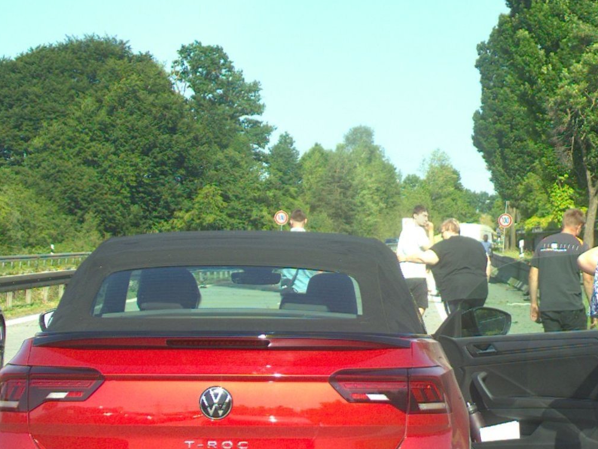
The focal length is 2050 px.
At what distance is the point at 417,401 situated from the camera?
22.2 feet

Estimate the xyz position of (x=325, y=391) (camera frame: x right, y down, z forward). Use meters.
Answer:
(0.09, 0.56, 6.88)

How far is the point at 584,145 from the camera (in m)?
54.5

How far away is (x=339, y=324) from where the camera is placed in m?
7.35

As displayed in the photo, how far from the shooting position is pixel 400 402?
6.96 m

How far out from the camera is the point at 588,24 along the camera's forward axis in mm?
63268

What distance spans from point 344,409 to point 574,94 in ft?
188

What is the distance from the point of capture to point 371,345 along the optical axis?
7069 mm

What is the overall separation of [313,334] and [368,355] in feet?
0.79

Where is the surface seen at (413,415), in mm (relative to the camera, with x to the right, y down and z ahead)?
(387, 640, 6920)

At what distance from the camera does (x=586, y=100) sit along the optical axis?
54.2 metres

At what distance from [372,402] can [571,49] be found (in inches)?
2260

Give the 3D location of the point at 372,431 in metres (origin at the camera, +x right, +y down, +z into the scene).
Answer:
(0.25, 0.69, 6.91)

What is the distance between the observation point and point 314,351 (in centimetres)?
695

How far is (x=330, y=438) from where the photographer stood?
6856 mm

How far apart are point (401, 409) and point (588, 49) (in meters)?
57.4
